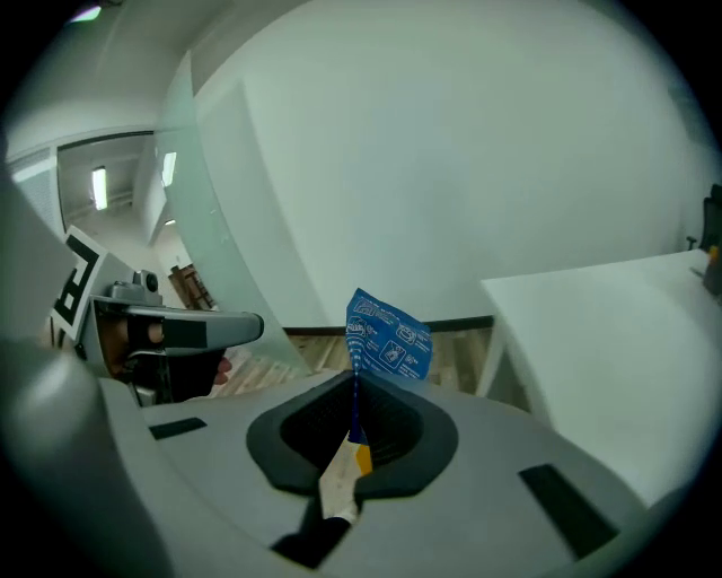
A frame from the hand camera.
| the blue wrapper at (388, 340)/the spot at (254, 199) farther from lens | The spot at (254, 199) |
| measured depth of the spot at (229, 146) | 84.5cm |
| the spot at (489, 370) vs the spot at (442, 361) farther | The spot at (442, 361) |
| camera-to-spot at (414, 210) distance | 82.1cm |
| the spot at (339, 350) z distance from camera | 125.8cm |
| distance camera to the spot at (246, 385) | 111.6cm |
